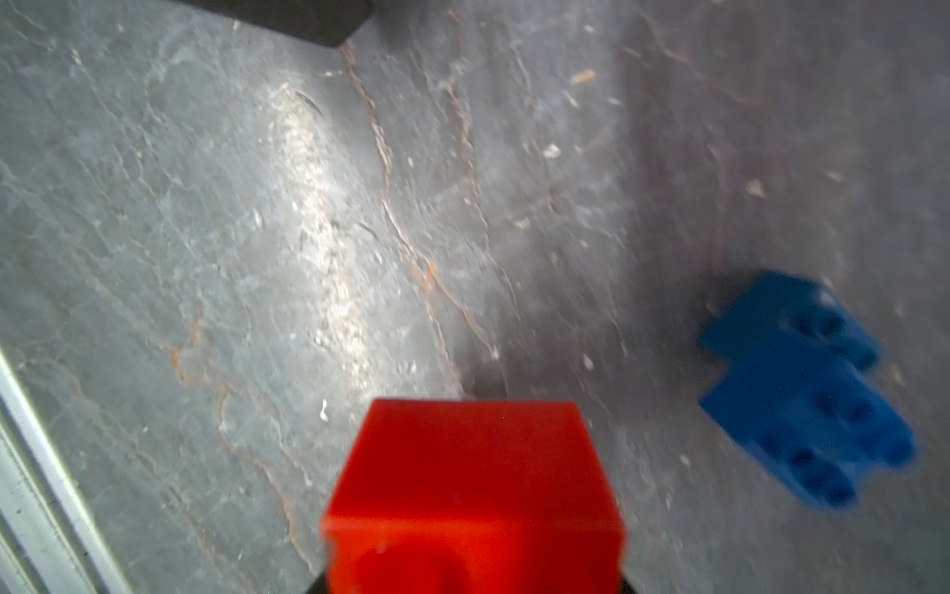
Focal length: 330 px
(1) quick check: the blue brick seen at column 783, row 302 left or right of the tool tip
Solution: Right
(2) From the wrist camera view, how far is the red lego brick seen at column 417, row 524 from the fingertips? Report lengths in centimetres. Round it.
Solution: 4 cm
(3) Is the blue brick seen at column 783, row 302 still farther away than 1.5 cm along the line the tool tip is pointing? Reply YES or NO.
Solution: YES
